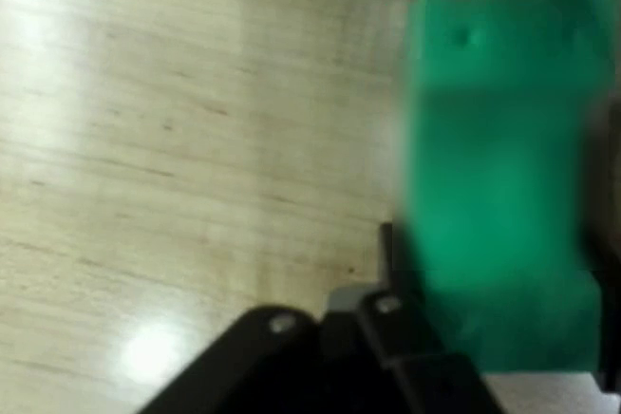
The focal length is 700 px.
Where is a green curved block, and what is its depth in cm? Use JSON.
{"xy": [506, 177], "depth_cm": 13.5}
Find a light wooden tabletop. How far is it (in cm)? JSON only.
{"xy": [42, 233], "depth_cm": 19.6}
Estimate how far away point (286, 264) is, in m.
0.188
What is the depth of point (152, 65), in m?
0.183
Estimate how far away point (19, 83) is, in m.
0.189
